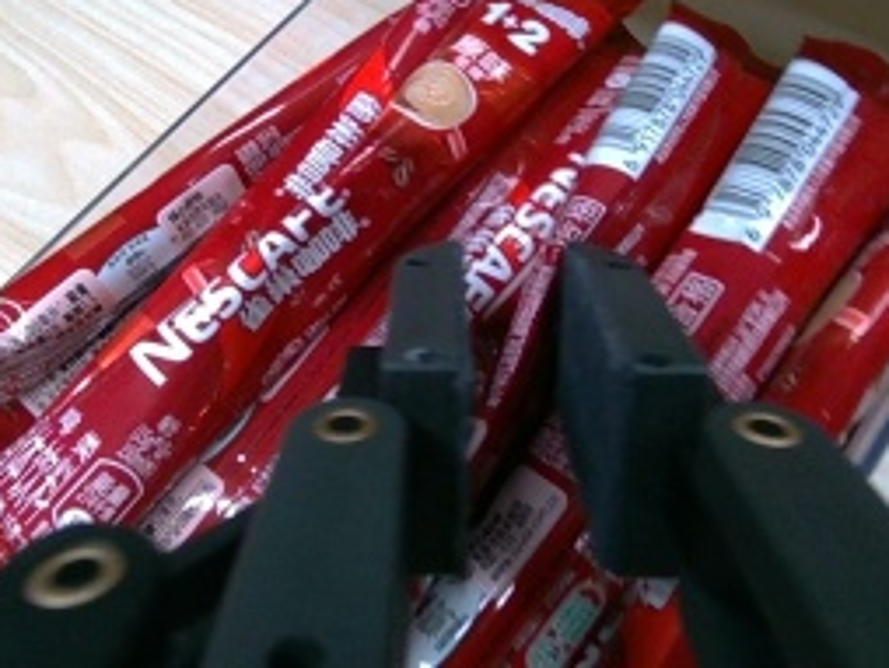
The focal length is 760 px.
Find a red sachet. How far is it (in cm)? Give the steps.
Position in the image: (848, 138)
Edge pixels: (730, 169), (845, 260)
Size in pixels = sqrt((845 - 730)^2 + (260 - 169)^2) = 147 px
True size ≈ 2.1 cm
Distance = focal length * true size / size in pixels = 760 * 2.1 / 147 = 10.9 cm
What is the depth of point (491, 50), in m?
0.13
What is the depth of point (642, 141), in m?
0.12
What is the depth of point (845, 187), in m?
0.11
